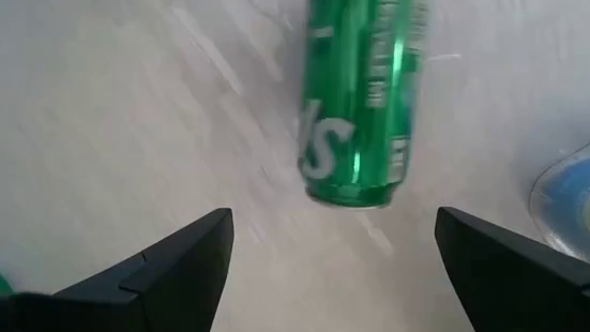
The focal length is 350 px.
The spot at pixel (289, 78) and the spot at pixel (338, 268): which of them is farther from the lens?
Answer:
The spot at pixel (338, 268), it's more distant.
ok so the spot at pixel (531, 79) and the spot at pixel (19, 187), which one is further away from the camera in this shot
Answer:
I'd go with the spot at pixel (19, 187).
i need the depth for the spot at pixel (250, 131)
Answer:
245mm.
